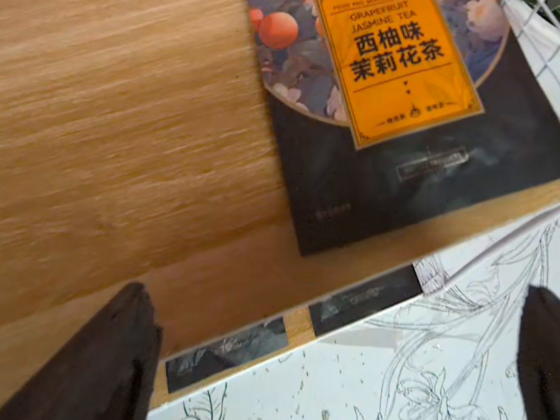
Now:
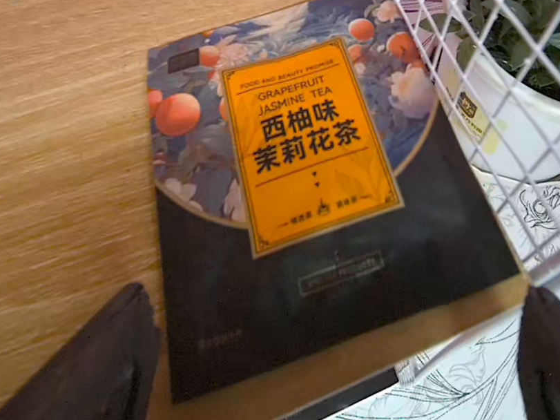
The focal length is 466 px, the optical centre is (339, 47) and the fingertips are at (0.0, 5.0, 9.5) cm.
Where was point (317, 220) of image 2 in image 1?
[410, 121]
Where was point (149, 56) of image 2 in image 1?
out of view
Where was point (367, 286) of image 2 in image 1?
[454, 174]
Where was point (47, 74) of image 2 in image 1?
out of view
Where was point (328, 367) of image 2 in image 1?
[424, 235]
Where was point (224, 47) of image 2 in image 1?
out of view
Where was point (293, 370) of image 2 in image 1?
[396, 236]
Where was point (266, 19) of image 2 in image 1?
out of view
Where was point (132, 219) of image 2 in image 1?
[248, 116]
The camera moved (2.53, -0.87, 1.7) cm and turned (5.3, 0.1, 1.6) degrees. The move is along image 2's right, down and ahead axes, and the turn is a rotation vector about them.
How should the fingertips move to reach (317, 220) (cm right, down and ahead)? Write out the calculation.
Same point in image 1: (410, 121)
Lens distortion: small
With the camera's turn undone = (410, 121) rotated by (-5.3, -0.1, -1.6) degrees = (413, 164)
Disparity in x = 413 - 317 = 96 px
Pixels from centre = 413 - 339 = 74 px
Depth = (focal length * move right - pixels from centre * move ahead) / disparity = (466 * 2.53 - 74 * 1.7) / 96 = (1178.98 - 125.8) / 96 = 1053.18 / 96 = 11.0 cm
Right of the camera ≈ -0.5 cm
Down from the camera ≈ 3.8 cm
From the fingertips = (right, down, depth) - fingertips = (-0.5, 3.8, 11.0) - (0.0, 5.0, 9.5) = (-0.5, -1.2, 1.5) cm
If I closed now, would that point be between the fingertips? no
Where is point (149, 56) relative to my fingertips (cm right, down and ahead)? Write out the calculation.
Same point in image 1: out of view, so can't triangulate
Estimated depth ≈ 14.4 cm
Right of the camera = (x - centre x) * depth / focal length = (149 - 339) * 14.4 / 466 = -5.9 cm
Down from the camera = (y - centre y) * depth / focal length = (56 - 47) * 14.4 / 466 = 0.3 cm
From the fingertips = (right, down, depth) - fingertips = (-5.9, 0.3, 14.4) - (0.0, 5.0, 9.5) = (-5.9, -4.7, 4.9) cm
If I closed now, would that point be between the fingertips? no
